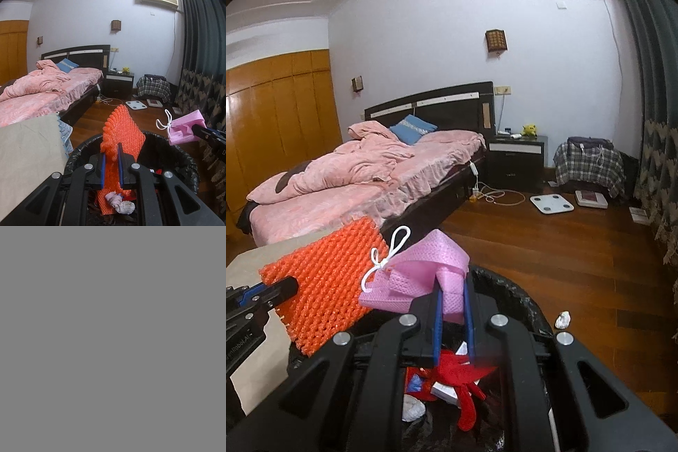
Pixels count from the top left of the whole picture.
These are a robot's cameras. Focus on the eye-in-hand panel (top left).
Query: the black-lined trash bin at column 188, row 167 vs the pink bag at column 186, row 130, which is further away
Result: The black-lined trash bin
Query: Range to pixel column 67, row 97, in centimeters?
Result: Around 103.5 centimeters
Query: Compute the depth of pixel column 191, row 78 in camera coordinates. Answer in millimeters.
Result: Around 1252 millimeters
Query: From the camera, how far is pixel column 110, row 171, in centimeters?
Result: Around 10.6 centimeters
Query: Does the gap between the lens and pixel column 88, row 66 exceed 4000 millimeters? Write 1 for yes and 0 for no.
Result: 0
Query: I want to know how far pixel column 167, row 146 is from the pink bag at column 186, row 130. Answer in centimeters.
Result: Around 19.6 centimeters
